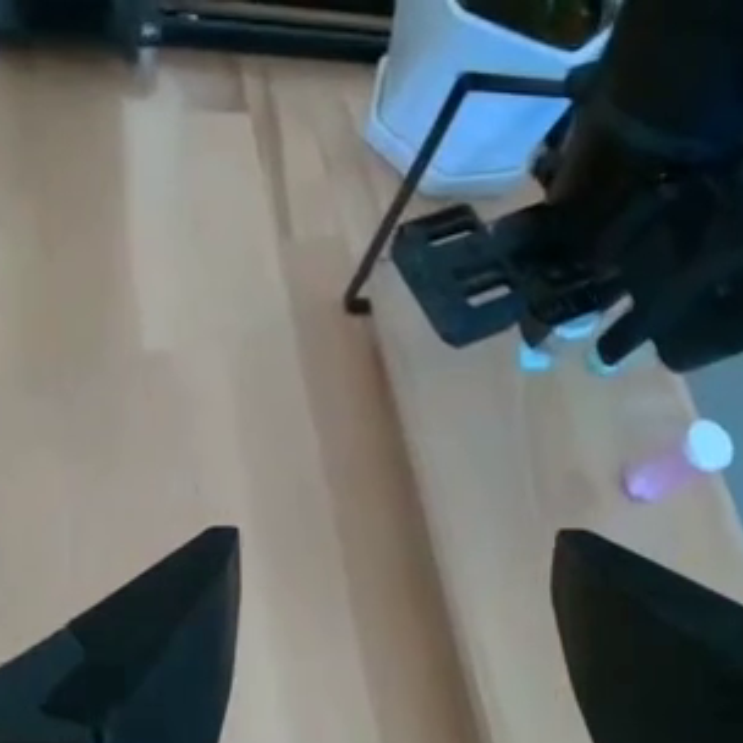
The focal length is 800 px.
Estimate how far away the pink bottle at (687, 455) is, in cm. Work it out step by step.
Real size ≈ 6.4 cm
Edges: (623, 488), (728, 436)
Apparent size = √((728 − 623)² + (488 − 436)²) = 117 px
Depth = focal length × real size ÷ apparent size = 800 × 6.4 ÷ 117 = 43.8 cm
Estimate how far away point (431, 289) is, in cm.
30.5
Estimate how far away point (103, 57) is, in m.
0.545
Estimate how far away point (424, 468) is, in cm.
42.5
